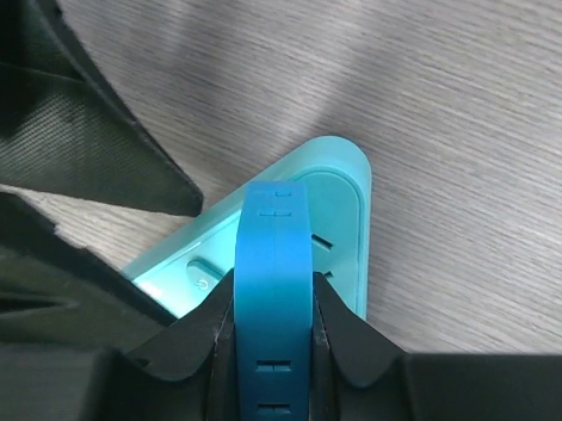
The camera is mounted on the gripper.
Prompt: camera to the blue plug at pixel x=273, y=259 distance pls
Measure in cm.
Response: 9.8

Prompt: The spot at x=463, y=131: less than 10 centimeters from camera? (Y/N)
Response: N

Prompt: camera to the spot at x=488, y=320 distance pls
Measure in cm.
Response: 19.6

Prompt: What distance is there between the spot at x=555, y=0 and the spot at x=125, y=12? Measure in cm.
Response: 16.9

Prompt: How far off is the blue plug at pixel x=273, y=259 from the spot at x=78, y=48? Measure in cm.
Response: 10.4

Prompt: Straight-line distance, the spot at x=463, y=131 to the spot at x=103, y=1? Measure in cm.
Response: 16.2

